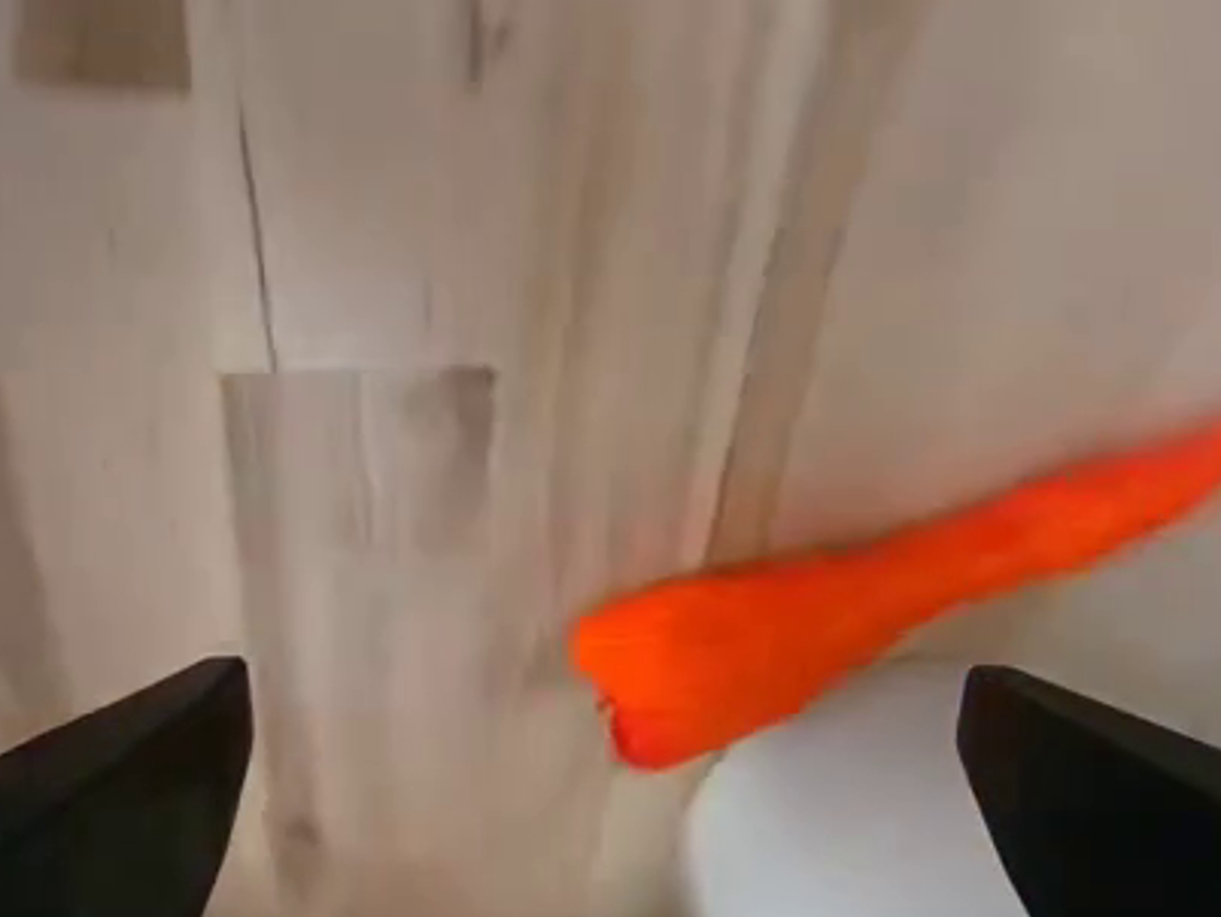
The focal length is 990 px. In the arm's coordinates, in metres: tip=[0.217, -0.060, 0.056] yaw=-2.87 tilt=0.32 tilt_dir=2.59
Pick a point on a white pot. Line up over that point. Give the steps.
White pot: pixel (867, 894)
Going straight down, the gripper lands at: (507, 429)
Gap right in the picture ≈ 0.059 m
Gap up in the picture ≈ -0.084 m
Picture right, in the arm's axes = (cos(yaw), sin(yaw)) = (cos(-2.87), sin(-2.87)) = (-0.963, -0.268)
Picture up, in the arm's axes = (-sin(yaw), cos(yaw)) = (0.268, -0.963)
Move = gap right × picture right + gap up × picture up = 0.059 × (-0.963, -0.268) + (-0.084) × (0.268, -0.963) = (-0.079, 0.065) m
Goal = tip + move = (0.217, -0.060) + (-0.079, 0.065) = (0.138, 0.005) m
Distance to move = √((-0.079)² + 0.065²) = 0.102 m
Lined up to begin with (within 0.02 m)? 0.102 ≥ 0.02, so no
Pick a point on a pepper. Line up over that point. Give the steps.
Pepper: pixel (894, 593)
Going straight down, the gripper lands at: (507, 429)
Gap right in the picture ≈ 0.077 m
Gap up in the picture ≈ -0.042 m
Picture right, in the arm's axes = (cos(yaw), sin(yaw)) = (cos(-2.87), sin(-2.87)) = (-0.963, -0.268)
Picture up, in the arm's axes = (-sin(yaw), cos(yaw)) = (0.268, -0.963)
Move = gap right × picture right + gap up × picture up = 0.077 × (-0.963, -0.268) + (-0.042) × (0.268, -0.963) = (-0.085, 0.020) m
Goal = tip + move = (0.217, -0.060) + (-0.085, 0.020) = (0.132, -0.040) m
Distance to move = √((-0.085)² + 0.020²) = 0.087 m
Lined up to begin with (within 0.02 m)? 0.087 ≥ 0.02, so no
